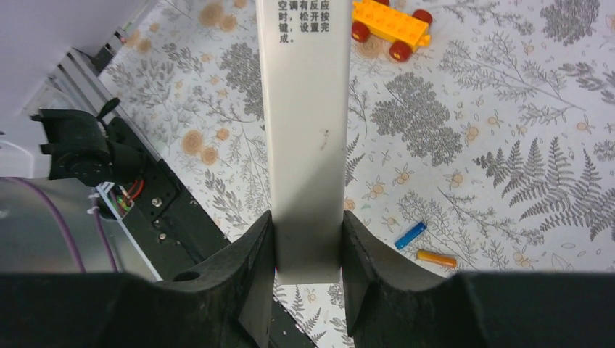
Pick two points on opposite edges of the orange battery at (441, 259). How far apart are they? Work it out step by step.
Actual size ~ 4.4 cm
Edge pixels: (417, 254), (456, 263)
Apparent size = sqrt((456 - 417)**2 + (263 - 254)**2) = 40 px
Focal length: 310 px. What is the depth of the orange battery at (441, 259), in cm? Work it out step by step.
Depth = focal length * actual size / apparent size = 310 * 4.4 / 40 = 34.1 cm
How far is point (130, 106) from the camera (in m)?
0.55
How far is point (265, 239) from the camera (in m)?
0.11
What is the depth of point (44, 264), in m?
0.55
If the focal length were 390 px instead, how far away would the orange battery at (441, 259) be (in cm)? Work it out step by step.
Depth = focal length * actual size / apparent size = 390 * 4.4 / 40 = 42.9 cm
